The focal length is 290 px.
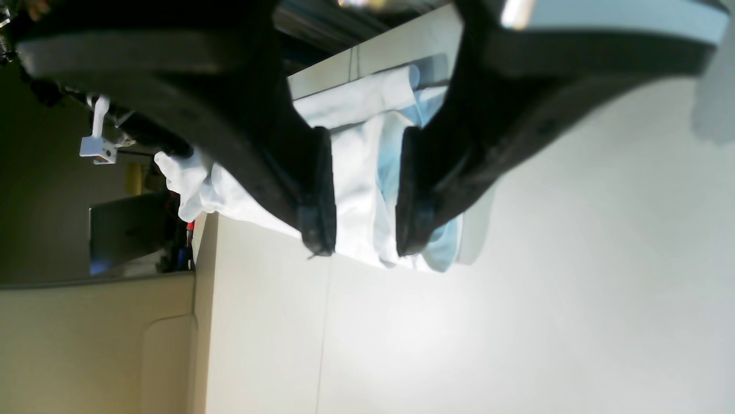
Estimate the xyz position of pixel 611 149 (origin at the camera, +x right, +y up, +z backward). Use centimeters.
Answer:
(12.4, 2.9, -15.6)

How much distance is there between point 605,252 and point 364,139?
6.86 inches

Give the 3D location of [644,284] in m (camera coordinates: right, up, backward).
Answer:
(0.129, -0.037, -0.142)

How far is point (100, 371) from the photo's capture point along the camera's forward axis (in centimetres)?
71.5

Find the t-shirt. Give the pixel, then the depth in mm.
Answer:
[355,173], 256 mm

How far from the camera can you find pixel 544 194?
175mm

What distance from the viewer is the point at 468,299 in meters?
0.201

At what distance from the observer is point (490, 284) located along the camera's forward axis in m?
0.191

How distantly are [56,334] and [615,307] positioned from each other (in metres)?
0.959

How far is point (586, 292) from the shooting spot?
0.158 metres

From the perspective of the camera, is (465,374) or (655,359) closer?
(655,359)

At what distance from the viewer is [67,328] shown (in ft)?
2.164

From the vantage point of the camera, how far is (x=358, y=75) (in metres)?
0.286

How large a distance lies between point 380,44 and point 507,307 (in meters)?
0.233

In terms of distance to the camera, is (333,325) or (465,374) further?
(333,325)

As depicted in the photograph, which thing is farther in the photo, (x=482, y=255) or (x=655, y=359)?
(x=482, y=255)

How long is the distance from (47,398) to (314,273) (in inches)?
30.90

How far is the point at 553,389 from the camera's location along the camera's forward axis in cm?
16.4
